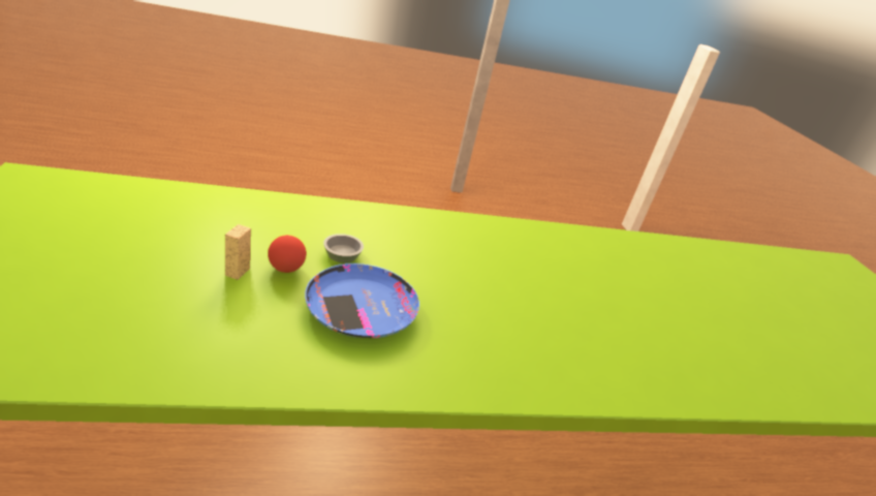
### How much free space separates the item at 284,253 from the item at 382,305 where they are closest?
around 30 mm

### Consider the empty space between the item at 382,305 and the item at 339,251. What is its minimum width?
around 24 mm

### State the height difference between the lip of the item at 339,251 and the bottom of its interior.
around 15 mm

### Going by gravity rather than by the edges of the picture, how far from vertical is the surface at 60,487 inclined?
around 90°

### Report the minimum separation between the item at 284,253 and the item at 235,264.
around 23 mm

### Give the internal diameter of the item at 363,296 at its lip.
around 159 mm

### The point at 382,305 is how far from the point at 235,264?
around 217 mm

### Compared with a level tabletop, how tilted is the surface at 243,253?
around 90°

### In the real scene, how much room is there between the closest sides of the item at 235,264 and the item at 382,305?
around 99 mm

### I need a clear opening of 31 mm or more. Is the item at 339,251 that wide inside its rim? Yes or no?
yes

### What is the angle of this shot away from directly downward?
around 59°

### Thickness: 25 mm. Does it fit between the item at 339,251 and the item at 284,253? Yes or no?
yes

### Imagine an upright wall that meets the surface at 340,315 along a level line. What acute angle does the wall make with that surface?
around 90°

